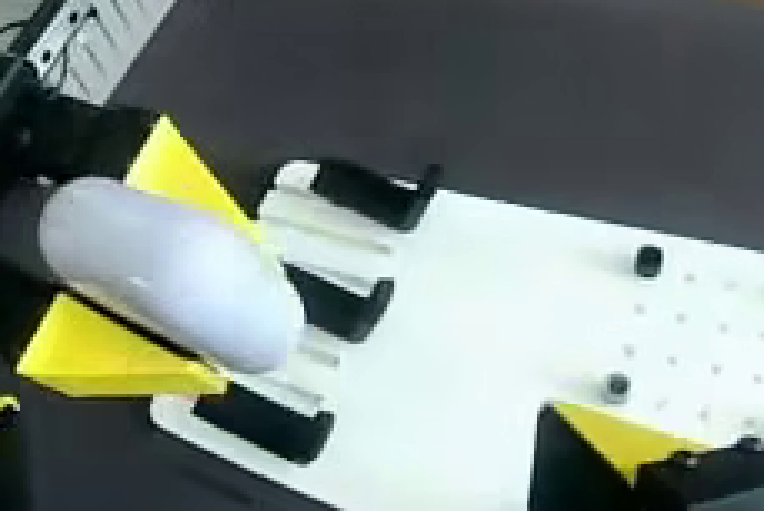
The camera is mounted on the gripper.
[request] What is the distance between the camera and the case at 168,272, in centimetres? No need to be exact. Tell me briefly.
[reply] The camera sees the case at 168,272 at a depth of 13 centimetres.
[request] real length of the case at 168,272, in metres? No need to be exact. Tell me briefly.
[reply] Measured along its longest side, the case at 168,272 is about 0.06 metres.
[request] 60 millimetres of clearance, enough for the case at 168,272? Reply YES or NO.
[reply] YES
